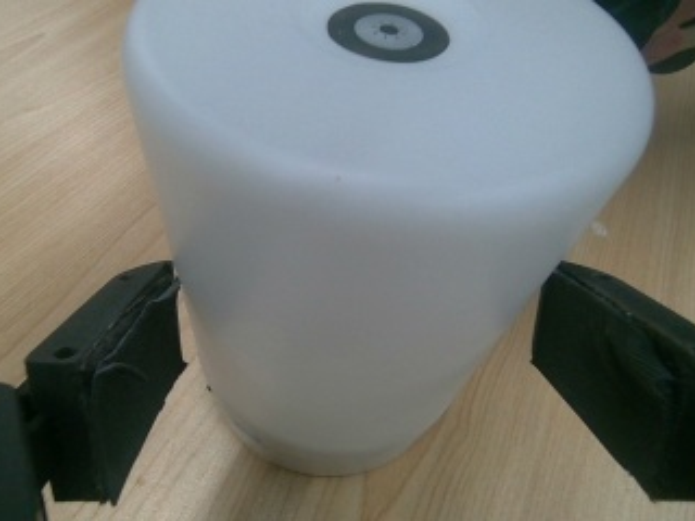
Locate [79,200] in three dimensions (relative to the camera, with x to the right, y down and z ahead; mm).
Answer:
(-118, -26, 198)

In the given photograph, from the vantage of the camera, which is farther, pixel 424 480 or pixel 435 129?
pixel 424 480

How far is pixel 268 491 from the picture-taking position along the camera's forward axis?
0.466 feet

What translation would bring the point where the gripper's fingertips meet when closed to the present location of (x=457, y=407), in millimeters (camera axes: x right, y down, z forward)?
(38, 43, 53)

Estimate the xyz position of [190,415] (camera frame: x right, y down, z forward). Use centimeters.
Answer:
(-5.2, 5.1, 15.2)

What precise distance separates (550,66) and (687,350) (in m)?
0.043

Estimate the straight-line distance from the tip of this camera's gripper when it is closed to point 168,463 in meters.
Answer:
0.084

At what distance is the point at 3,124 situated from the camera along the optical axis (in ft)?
0.720

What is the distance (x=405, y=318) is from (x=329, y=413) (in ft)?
0.139

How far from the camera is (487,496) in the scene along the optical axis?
0.496ft

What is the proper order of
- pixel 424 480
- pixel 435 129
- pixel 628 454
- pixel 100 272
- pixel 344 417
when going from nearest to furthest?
pixel 435 129 → pixel 628 454 → pixel 344 417 → pixel 424 480 → pixel 100 272

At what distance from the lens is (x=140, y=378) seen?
75 millimetres

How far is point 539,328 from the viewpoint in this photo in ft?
0.326

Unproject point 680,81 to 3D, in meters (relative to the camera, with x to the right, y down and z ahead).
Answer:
(0.211, -0.114, 0.316)

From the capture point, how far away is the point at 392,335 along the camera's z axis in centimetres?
7.5

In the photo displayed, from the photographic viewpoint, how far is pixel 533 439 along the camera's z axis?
0.164 metres

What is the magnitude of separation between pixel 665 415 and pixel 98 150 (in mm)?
232

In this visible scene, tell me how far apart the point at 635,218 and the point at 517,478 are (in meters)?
0.146

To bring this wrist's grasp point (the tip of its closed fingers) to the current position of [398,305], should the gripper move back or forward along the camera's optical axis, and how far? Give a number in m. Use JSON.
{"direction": "back", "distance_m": 0.042}

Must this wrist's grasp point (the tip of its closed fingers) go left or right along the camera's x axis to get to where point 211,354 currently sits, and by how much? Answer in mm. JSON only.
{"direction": "left", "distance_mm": 28}

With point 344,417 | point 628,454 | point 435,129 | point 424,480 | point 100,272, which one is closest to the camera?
point 435,129

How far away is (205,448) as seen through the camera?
0.147m

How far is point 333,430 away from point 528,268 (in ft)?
0.233

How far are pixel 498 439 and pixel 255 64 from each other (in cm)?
14.8

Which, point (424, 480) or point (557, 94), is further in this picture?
point (424, 480)

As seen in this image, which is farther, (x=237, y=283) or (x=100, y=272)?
(x=100, y=272)

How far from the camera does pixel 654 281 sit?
21.3cm
